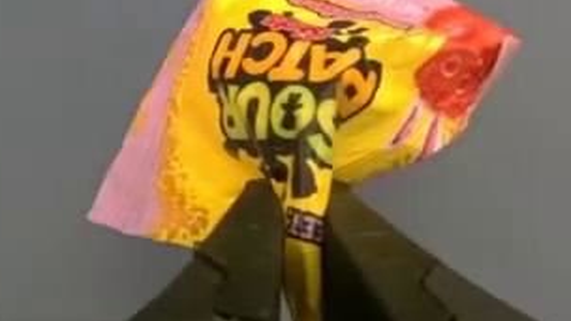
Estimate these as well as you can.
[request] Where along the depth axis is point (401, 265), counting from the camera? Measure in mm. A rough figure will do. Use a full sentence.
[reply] The camera is separated from point (401, 265) by 74 mm.
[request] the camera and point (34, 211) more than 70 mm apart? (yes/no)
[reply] yes
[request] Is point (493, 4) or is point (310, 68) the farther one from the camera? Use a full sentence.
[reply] Measured from the camera, the farther of point (493, 4) and point (310, 68) is point (493, 4).
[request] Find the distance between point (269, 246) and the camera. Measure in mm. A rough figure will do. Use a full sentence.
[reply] Point (269, 246) is at a depth of 78 mm.
